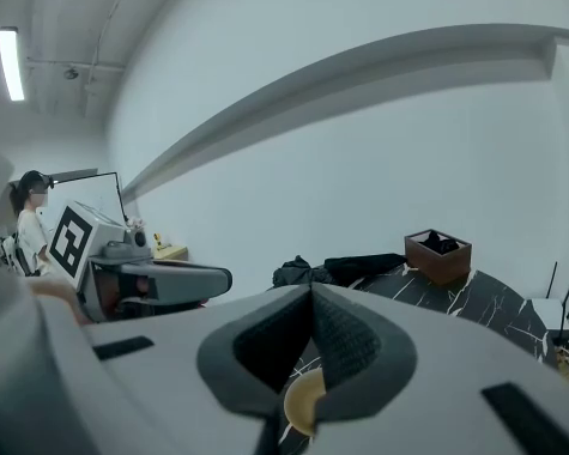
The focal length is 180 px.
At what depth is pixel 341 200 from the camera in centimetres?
70.7

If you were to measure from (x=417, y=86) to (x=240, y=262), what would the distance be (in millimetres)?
1305

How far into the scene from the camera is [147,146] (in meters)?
1.260

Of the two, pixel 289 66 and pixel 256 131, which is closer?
pixel 289 66

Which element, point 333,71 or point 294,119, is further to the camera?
point 294,119

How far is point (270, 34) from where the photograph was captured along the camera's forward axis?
47.8 cm

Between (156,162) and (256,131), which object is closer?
(256,131)

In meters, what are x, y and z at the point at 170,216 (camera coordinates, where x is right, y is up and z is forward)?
(-1.065, 0.078, 1.597)

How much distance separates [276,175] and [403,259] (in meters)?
0.658

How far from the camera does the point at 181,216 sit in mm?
1468

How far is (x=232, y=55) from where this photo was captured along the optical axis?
597mm

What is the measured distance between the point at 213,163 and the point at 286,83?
2.248 ft

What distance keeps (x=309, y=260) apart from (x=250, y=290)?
561 mm

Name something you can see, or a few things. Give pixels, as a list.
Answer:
- bowl (303, 402)

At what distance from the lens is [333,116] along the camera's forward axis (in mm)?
609

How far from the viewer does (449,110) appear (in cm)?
38.0

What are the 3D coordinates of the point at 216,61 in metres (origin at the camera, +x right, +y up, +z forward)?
(-0.374, 0.790, 0.657)

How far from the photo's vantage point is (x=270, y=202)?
0.911m
